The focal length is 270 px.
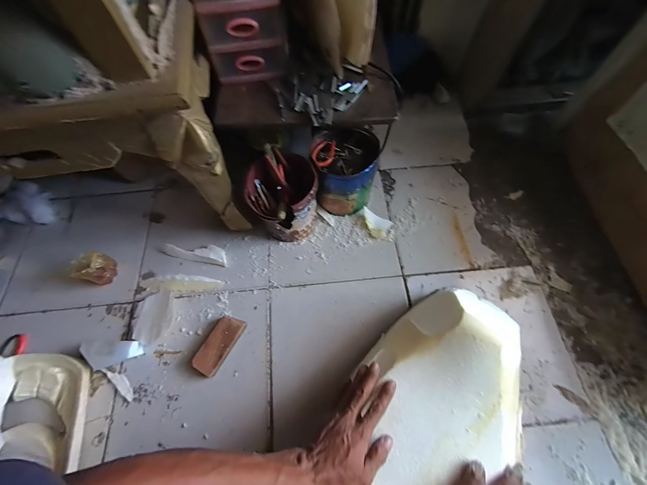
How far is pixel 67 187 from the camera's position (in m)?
0.676

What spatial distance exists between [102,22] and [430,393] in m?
0.601

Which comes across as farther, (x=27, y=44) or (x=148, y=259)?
(x=148, y=259)

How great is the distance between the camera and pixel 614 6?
667mm

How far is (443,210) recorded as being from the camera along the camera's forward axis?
67.0 centimetres

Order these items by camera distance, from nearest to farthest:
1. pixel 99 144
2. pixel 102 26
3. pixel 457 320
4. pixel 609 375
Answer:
pixel 102 26, pixel 99 144, pixel 457 320, pixel 609 375

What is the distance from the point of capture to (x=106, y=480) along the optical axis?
257mm

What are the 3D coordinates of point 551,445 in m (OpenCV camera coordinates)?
(0.402, 0.359, 0.480)

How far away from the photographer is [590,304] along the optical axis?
57.6cm

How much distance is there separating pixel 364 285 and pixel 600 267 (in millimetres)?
538

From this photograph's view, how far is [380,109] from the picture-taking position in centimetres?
49.6

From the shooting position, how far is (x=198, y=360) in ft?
1.692

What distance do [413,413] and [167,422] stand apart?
438 mm

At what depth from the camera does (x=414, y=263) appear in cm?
61.7

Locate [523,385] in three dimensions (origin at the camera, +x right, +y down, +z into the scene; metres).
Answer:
(0.381, 0.272, 0.519)

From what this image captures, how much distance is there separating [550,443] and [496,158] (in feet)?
2.085

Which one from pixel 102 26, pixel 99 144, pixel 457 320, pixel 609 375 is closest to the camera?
pixel 102 26

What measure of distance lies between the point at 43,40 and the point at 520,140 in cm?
94.9

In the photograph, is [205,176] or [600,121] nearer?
[205,176]

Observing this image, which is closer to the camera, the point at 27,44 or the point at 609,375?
the point at 27,44

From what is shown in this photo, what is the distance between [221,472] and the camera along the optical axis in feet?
0.974

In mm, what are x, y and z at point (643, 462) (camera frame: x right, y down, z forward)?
(552, 379, 469)

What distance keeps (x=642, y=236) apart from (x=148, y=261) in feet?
3.543
